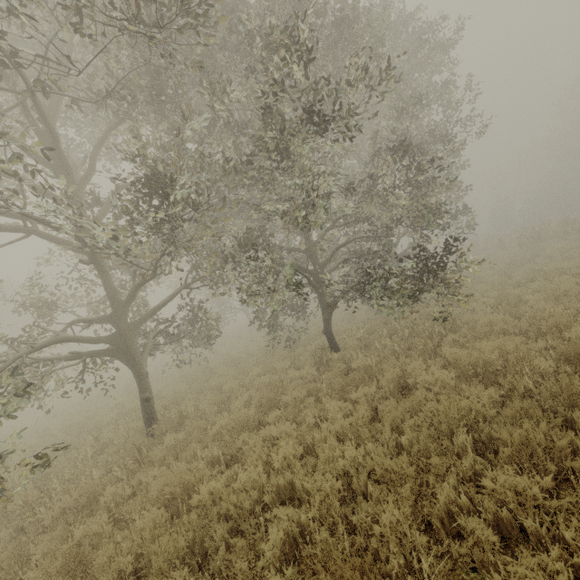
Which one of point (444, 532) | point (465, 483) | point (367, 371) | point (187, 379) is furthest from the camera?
point (187, 379)

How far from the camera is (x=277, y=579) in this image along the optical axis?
289cm

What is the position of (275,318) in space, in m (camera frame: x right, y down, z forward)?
(-0.64, 1.29, 13.14)

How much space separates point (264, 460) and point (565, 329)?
6.84 meters

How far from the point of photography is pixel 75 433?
1116 centimetres

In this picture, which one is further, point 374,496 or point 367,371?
point 367,371

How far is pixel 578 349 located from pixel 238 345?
1755cm

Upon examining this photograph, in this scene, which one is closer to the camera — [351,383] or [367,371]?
[351,383]

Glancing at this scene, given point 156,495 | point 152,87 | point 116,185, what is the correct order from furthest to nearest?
point 116,185
point 152,87
point 156,495

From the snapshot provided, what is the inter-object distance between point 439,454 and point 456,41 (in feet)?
56.2

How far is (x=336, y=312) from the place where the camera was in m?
21.1

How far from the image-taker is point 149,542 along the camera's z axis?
4.03 metres

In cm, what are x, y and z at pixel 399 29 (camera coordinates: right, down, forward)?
(459, -1095, 1219)

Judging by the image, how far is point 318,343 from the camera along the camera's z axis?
13.4 meters

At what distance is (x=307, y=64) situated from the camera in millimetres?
5156

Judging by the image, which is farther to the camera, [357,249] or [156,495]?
[357,249]

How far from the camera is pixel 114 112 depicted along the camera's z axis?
7.14m

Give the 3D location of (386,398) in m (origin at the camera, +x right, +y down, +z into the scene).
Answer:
(2.13, 2.39, 6.41)

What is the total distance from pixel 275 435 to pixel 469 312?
8399mm

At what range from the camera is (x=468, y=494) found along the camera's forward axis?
3.36 metres

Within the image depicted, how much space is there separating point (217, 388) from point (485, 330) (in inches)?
369

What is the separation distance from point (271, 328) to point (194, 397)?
4.20 meters

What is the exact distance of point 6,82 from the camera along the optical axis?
713cm
